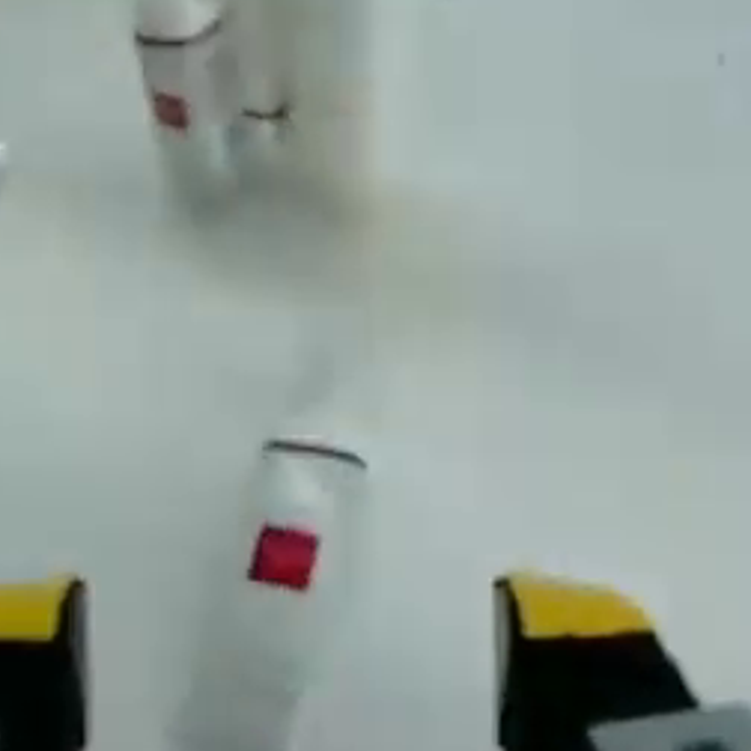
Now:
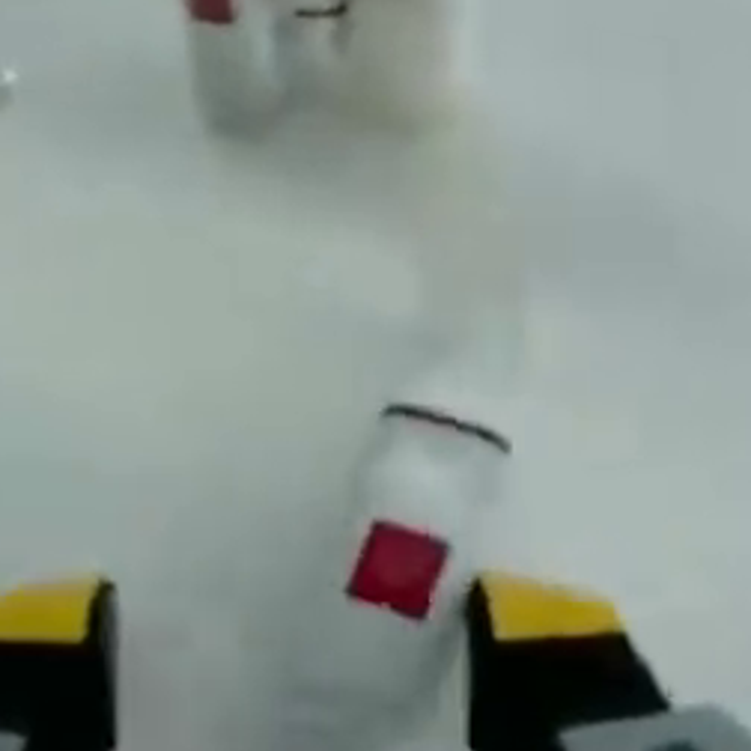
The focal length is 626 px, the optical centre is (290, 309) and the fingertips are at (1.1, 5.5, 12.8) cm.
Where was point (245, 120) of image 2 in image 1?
[207, 202]
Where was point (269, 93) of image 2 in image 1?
[225, 182]
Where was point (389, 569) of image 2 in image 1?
[278, 560]
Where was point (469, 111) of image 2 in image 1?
[394, 195]
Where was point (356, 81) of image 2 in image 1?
[297, 170]
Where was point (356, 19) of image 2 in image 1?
[293, 121]
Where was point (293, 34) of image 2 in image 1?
[243, 133]
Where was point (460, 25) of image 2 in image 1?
[377, 130]
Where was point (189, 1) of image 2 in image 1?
[156, 109]
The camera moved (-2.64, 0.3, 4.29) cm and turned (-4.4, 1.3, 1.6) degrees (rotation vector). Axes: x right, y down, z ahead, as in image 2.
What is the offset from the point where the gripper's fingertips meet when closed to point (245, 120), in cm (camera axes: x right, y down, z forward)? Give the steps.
In image 1: (207, 202)
Lens distortion: small
With the camera's turn undone = (207, 202) rotated by (4.4, -1.3, -1.6) degrees = (187, 154)
Disparity in x = 187 - 245 = -58 px
Pixels from centre = 187 - 290 = -103 px
Depth = (focal length × move right - pixels from centre × move ahead) / disparity = (626 × (-2.64) - (-103) × 4.29) / (-58) = (-1652.64 - (-441.87)) / (-58) = -1210.77 / (-58) = 20.9 cm
Right of the camera ≈ -1.5 cm
Down from the camera ≈ -6.5 cm
From the fingertips = (right, down, depth) - fingertips = (-1.5, -6.5, 20.9) - (1.1, 5.5, 12.8) = (-2.6, -12.0, 8.1) cm
Between the fingers? no
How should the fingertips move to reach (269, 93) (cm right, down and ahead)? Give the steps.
In image 1: (225, 182)
Lens distortion: small
With the camera's turn undone = (225, 182) rotated by (4.4, -1.3, -1.6) degrees = (205, 133)
Disparity in x = 205 - 269 = -64 px
Pixels from centre = 205 - 290 = -85 px
Depth = (focal length × move right - pixels from centre × move ahead) / disparity = (626 × (-2.64) - (-85) × 4.29) / (-64) = (-1652.64 - (-364.65)) / (-64) = -1287.99 / (-64) = 20.1 cm
Right of the camera ≈ -0.7 cm
Down from the camera ≈ -7.2 cm
From the fingertips = (right, down, depth) - fingertips = (-0.7, -7.2, 20.1) - (1.1, 5.5, 12.8) = (-1.8, -12.7, 7.3) cm
Between the fingers? no
